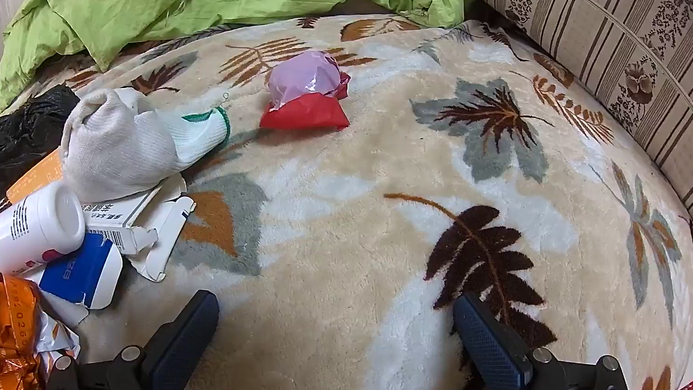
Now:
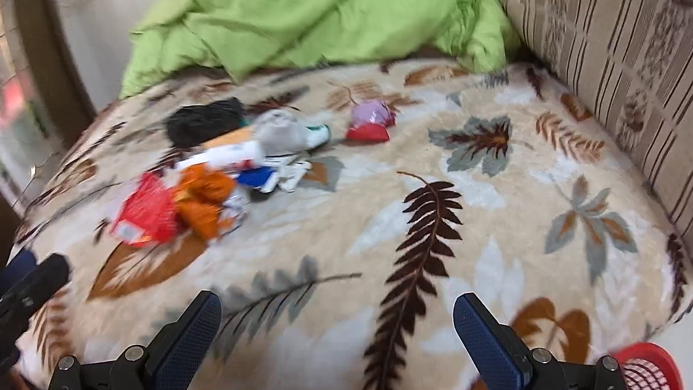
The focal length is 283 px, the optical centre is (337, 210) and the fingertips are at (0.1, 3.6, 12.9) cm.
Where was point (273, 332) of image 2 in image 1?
out of view
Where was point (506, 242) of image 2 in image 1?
[604, 311]
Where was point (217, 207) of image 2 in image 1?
[24, 360]
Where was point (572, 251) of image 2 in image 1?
[654, 287]
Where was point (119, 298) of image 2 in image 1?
out of view
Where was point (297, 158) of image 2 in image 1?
[161, 194]
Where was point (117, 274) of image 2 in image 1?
out of view
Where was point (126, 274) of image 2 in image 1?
out of view
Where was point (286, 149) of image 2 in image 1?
[130, 182]
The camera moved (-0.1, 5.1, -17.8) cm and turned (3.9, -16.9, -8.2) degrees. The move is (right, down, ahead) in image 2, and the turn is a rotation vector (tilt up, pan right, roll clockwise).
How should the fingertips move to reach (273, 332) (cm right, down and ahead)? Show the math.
Same point in image 1: out of view, so can't triangulate
Estimated depth: about 19.3 cm
Right of the camera: about -4.7 cm
Down from the camera: about 9.1 cm
Offset = (right, down, depth) - fingertips = (-4.7, 9.1, 19.3) - (0.1, 3.6, 12.9) = (-4.8, 5.5, 6.4) cm
Would closing now pinch that exact spot? no
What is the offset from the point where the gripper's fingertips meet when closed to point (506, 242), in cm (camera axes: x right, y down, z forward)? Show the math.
Same point in image 1: (604, 311)
Lens distortion: too large to triangulate
Estimated depth: about 22.2 cm
Right of the camera: about 15.3 cm
Down from the camera: about 2.9 cm
Offset = (right, down, depth) - fingertips = (15.3, 2.9, 22.2) - (0.1, 3.6, 12.9) = (15.2, -0.7, 9.3) cm
Would closing now pinch that exact spot? no
